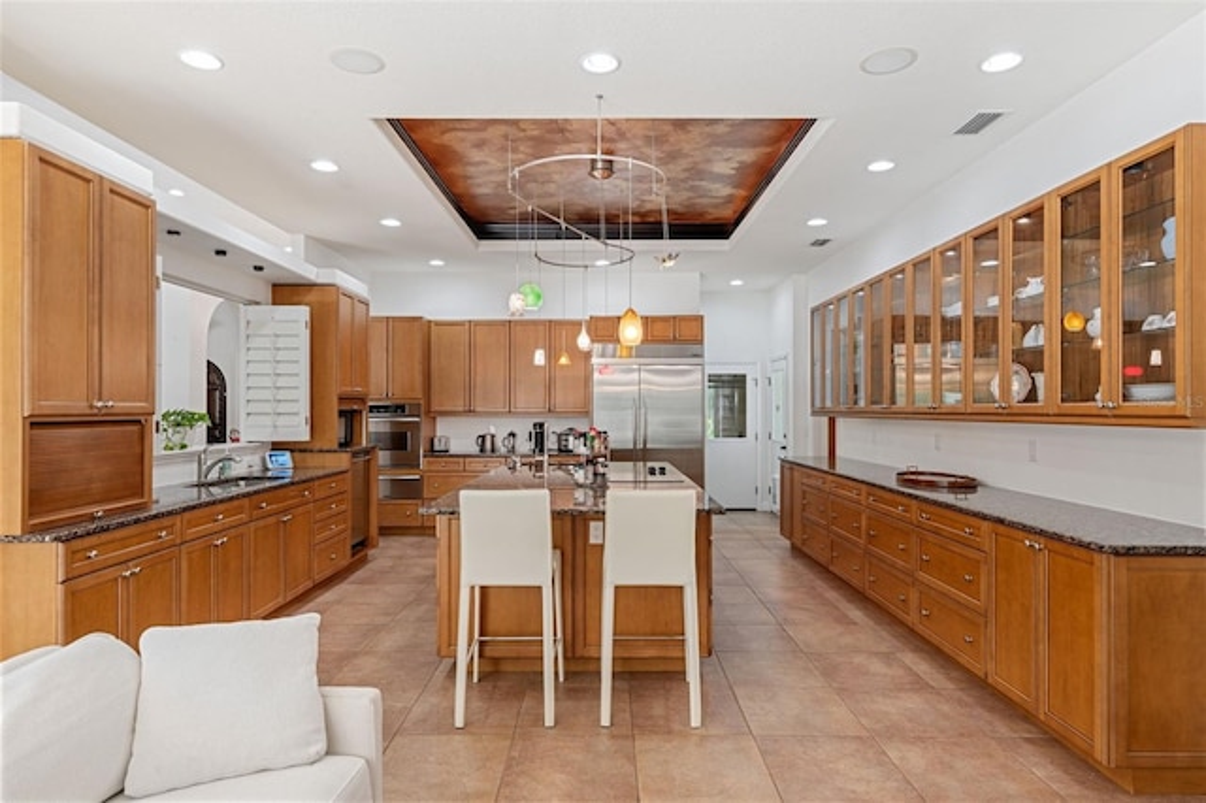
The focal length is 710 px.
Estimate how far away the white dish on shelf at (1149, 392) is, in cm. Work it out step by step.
Opposite edges: (1123, 392), (1175, 392)
Real size ≈ 20.9 cm
Size in pixels = 1175 - 1123 = 52 px
Distance = focal length × real size / size in pixels = 710 × 20.9 / 52 = 285.4 cm
